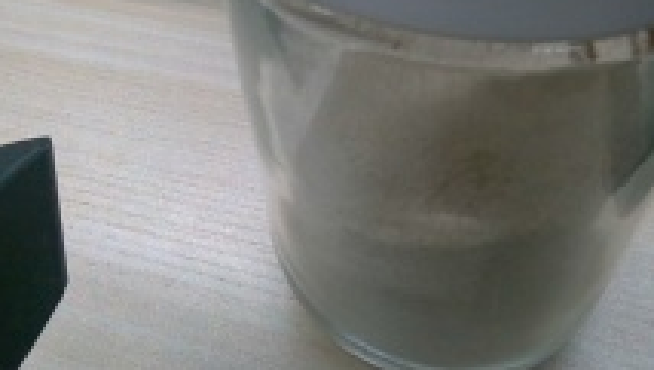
### Now find how far the surface at (x=456, y=163) is from the surface at (x=310, y=316). Tell me briefly.
Estimated: 3.0 inches.

### am i right that the surface at (x=545, y=74) is further from camera than the surface at (x=310, y=316)
no

### Can you tell if the surface at (x=606, y=267) is more than 3 inches away from the camera?
yes

### camera to the surface at (x=93, y=203) distance pls
Tell me briefly.
6.9 inches, roughly.

### Please report the distance between the lens and the surface at (x=456, y=163). Tell me briefly.
3.5 inches from the camera.

